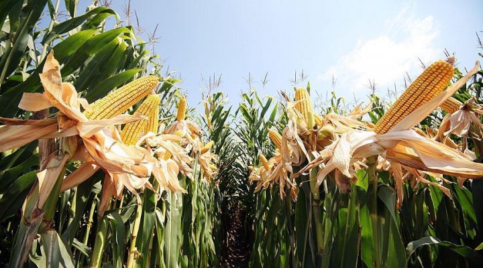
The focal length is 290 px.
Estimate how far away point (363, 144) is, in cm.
42.3
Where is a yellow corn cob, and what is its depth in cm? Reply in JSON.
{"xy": [416, 94], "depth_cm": 44.6}
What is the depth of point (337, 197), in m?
0.493
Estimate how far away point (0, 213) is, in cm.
42.3
